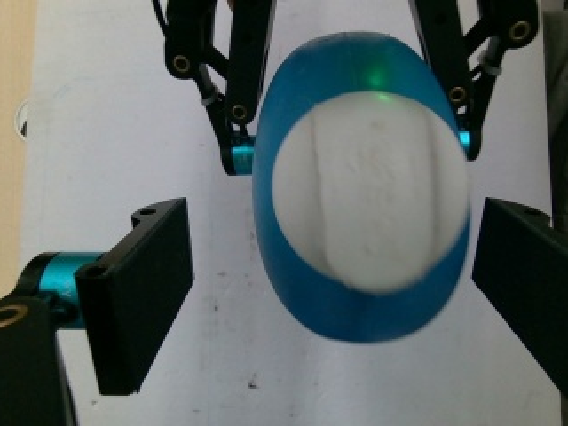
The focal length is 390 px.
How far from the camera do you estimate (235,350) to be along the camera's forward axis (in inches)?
13.86

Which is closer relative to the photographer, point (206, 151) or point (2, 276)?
point (206, 151)

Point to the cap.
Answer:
(368, 194)

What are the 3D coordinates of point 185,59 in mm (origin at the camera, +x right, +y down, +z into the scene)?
(-31, -48, 121)

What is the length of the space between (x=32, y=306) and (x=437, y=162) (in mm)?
86

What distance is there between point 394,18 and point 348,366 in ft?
1.053

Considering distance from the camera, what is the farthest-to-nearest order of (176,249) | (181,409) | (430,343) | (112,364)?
(181,409) > (430,343) > (176,249) > (112,364)

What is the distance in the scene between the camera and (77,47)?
40.8 centimetres

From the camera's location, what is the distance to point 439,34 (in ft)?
0.375

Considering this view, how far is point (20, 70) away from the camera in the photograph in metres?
0.437

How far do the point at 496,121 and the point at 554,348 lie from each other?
31.5 cm

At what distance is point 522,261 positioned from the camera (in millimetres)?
80

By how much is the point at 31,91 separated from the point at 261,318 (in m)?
0.337

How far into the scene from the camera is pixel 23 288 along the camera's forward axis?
79 mm

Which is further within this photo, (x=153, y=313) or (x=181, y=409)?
(x=181, y=409)

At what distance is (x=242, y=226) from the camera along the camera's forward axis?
0.361m

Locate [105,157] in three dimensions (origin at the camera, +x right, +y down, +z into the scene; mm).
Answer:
(-178, -56, 391)

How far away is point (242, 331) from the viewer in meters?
0.352
